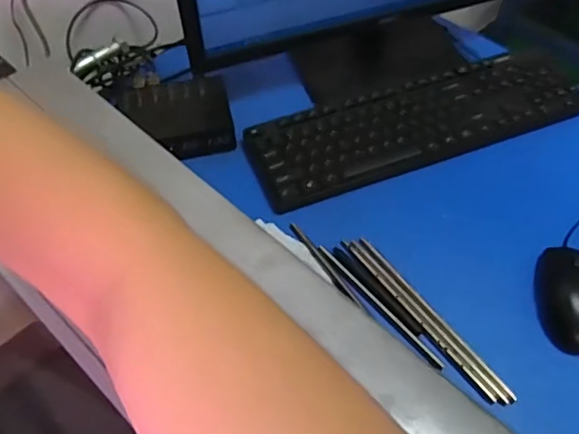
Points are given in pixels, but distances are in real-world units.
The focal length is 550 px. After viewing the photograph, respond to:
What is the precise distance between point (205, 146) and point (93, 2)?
0.30 m

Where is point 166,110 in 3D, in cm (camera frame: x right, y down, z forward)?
(-14.7, -12.7, 66.4)

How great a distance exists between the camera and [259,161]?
64.9 centimetres

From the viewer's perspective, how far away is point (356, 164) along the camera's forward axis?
0.63 metres

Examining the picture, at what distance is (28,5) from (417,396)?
2.166ft

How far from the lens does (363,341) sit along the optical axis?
12.53 inches

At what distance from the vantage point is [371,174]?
630 mm

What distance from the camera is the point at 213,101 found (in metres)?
0.66

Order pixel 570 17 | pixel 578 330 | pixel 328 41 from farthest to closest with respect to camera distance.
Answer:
1. pixel 570 17
2. pixel 328 41
3. pixel 578 330

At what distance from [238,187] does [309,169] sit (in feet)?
0.28

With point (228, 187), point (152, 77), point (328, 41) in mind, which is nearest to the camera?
point (228, 187)

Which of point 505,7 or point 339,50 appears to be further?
point 505,7

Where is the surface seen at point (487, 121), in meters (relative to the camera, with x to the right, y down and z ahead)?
(0.238, -0.115, 0.660)

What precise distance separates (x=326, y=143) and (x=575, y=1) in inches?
62.09

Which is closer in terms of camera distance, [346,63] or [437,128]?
[437,128]

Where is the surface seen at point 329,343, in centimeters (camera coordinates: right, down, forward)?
(2.3, 7.2, 31.5)

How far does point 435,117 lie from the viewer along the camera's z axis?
0.67 meters

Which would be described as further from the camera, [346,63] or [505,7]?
[505,7]

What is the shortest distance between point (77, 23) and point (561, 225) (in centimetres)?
67.4

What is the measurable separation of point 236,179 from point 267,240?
0.959ft

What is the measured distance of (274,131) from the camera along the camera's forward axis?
656 mm

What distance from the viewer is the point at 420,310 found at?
21.26 inches

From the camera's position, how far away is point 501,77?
689 millimetres
